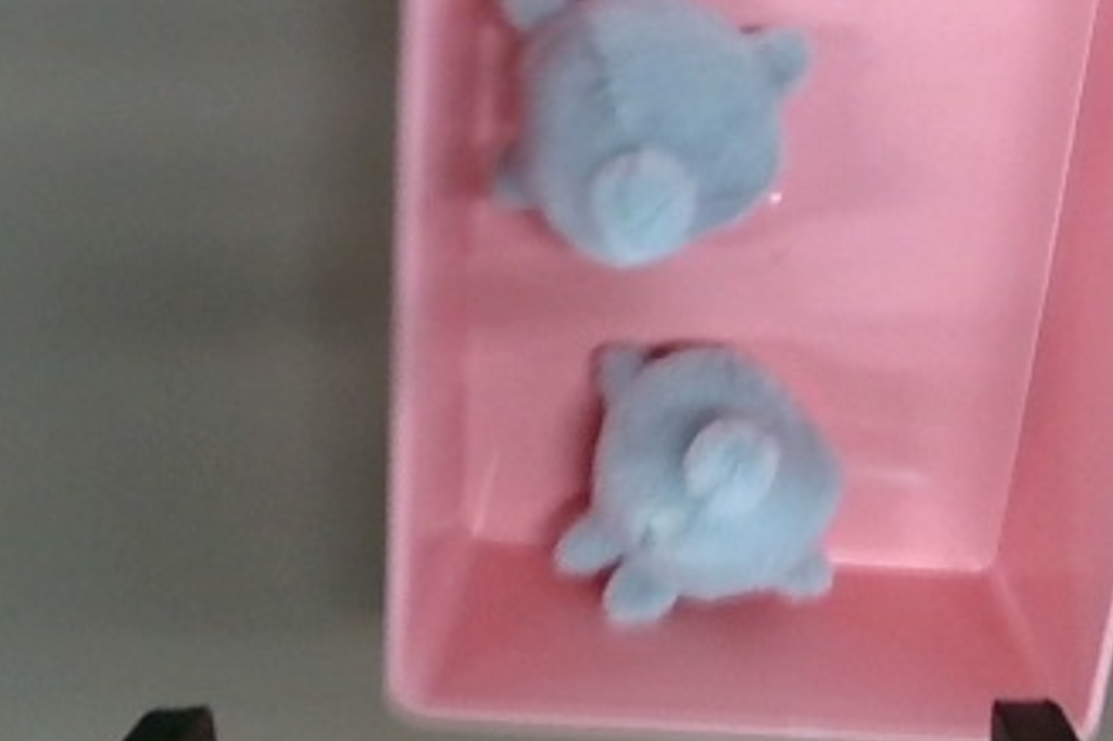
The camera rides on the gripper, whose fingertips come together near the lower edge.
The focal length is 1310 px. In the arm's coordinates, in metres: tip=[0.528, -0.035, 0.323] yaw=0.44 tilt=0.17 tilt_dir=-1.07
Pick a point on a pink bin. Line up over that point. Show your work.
Pink bin: at (1091, 214)
Going straight down, the gripper lands at: (638, 217)
Offset right in the picture ~ 0.160 m
Offset up in the picture ~ -0.019 m
Picture right, in the arm's axes = (cos(yaw), sin(yaw)) = (cos(0.44), sin(0.44)) = (0.905, 0.426)
Picture up, in the arm's axes = (-sin(yaw), cos(yaw)) = (-0.426, 0.905)
Move = offset right * picture right + offset up * picture up = 0.160 * (0.905, 0.426) + (-0.019) * (-0.426, 0.905) = (0.153, 0.051) m
Target = tip + move = (0.528, -0.035) + (0.153, 0.051) = (0.681, 0.016) m
Length of the move = sqrt(0.153**2 + 0.051**2) = 0.161 m
Lined up already (within 0.02 m)? 0.161 >= 0.02, so no
